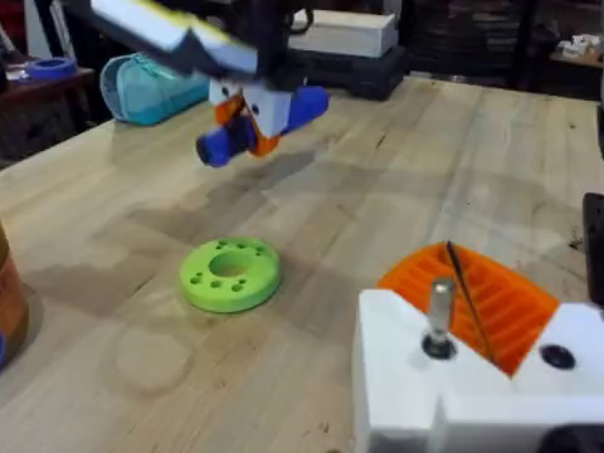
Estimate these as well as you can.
[request] What distance is point (x=290, y=274) from the camera at? Reply in plain English.
[reply] Point (x=290, y=274) appears at a camera distance of 441 mm.
[request] So how far away from us is point (x=590, y=287) in this picture? Reply in plain English.
[reply] The range from the camera to point (x=590, y=287) is 411 mm.
[request] Which is at less depth: point (x=561, y=252) or point (x=71, y=122)? Reply in plain English.
[reply] In the comparison between point (x=561, y=252) and point (x=71, y=122), the closer to the camera is point (x=561, y=252).
[request] Distance from camera: which is greater, point (x=360, y=130) or point (x=25, y=71)? Reply in plain English.
[reply] For point (x=360, y=130) versus point (x=25, y=71), the deeper object is point (x=25, y=71).
[request] Camera distance of point (x=316, y=242)? Reply in plain English.
[reply] Along the camera's viewing axis, point (x=316, y=242) is 484 mm out.
